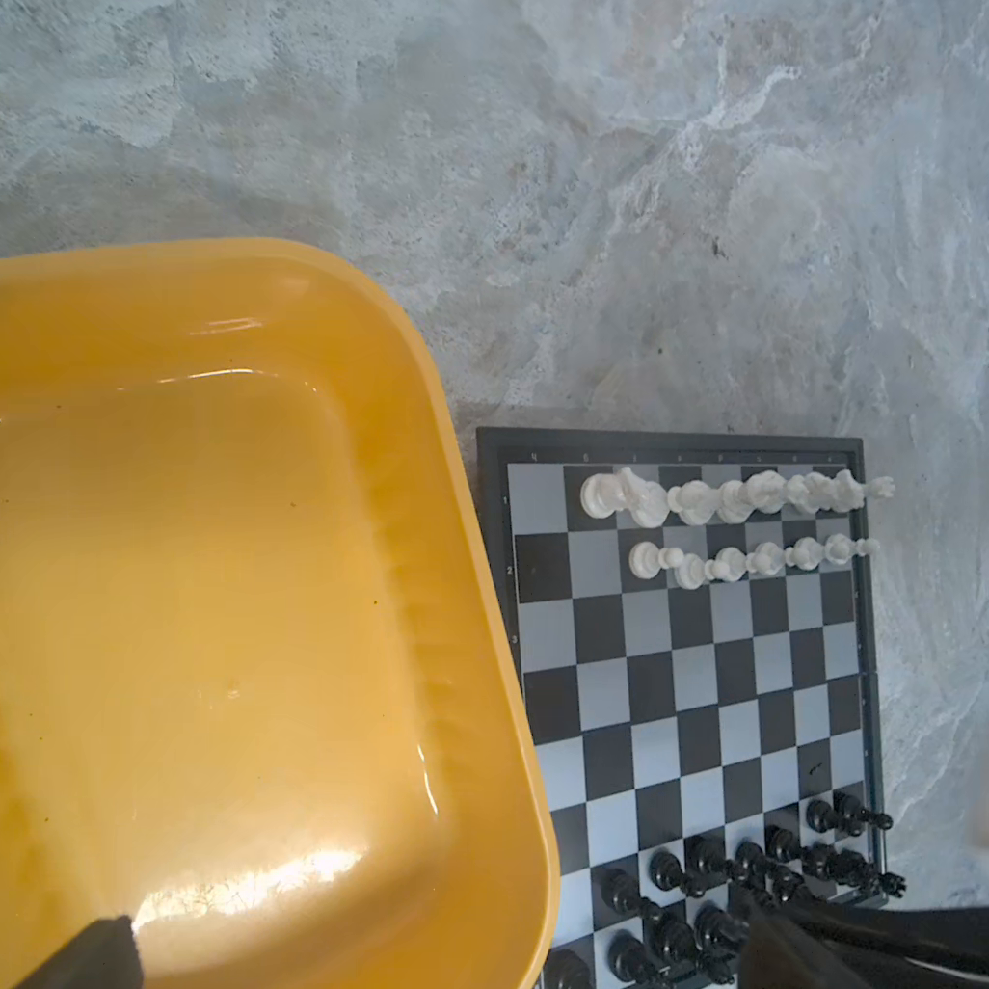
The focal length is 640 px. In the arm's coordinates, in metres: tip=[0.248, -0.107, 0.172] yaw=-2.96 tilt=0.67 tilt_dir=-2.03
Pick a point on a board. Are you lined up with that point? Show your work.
Board: at (699, 702)
Going straight down, the gripper lands at: (242, 751)
Error right in the picture ≈ 0.211 m
Error up in the picture ≈ 0.008 m
Picture right, in the arm's axes = (cos(yaw), sin(yaw)) = (cos(-2.96), sin(-2.96)) = (-0.984, -0.181)
Picture up, in the arm's axes = (-sin(yaw), cos(yaw)) = (0.181, -0.984)
Move = error right × picture right + error up × picture up = 0.211 × (-0.984, -0.181) + 0.008 × (0.181, -0.984) = (-0.206, -0.046) m
Goal = tip + move = (0.248, -0.107) + (-0.206, -0.046) = (0.042, -0.153) m
Length of the move = √((-0.206)² + (-0.046)²) = 0.211 m
Lined up (within 0.02 m)? 0.211 ≥ 0.02, so no
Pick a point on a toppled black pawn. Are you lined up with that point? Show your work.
Toppled black pawn: at (564, 975)
Going straight down, the gripper lands at: (242, 751)
Error right in the picture ≈ 0.130 m
Error up in the picture ≈ -0.095 m
Picture right, in the arm's axes = (cos(yaw), sin(yaw)) = (cos(-2.96), sin(-2.96)) = (-0.984, -0.181)
Picture up, in the arm's axes = (-sin(yaw), cos(yaw)) = (0.181, -0.984)
Move = error right × picture right + error up × picture up = 0.130 × (-0.984, -0.181) + (-0.095) × (0.181, -0.984) = (-0.145, 0.070) m
Goal = tip + move = (0.248, -0.107) + (-0.145, 0.070) = (0.103, -0.037) m
Length of the move = √((-0.145)² + 0.070²) = 0.161 m
Lined up (within 0.02 m)? 0.161 ≥ 0.02, so no
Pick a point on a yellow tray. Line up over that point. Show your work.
Yellow tray: at (134, 501)
Going straight down, the gripper lands at: (242, 751)
Error right in the picture ≈ -0.038 m
Error up in the picture ≈ 0.085 m
Picture right, in the arm's axes = (cos(yaw), sin(yaw)) = (cos(-2.96), sin(-2.96)) = (-0.984, -0.181)
Picture up, in the arm's axes = (-sin(yaw), cos(yaw)) = (0.181, -0.984)
Move = error right × picture right + error up × picture up = -0.038 × (-0.984, -0.181) + 0.085 × (0.181, -0.984) = (0.053, -0.077) m
Goal = tip + move = (0.248, -0.107) + (0.053, -0.077) = (0.301, -0.184) m
Length of the move = √(0.053² + (-0.077)²) = 0.093 m
Lined up already (within 0.02 m)? 0.093 ≥ 0.02, so no
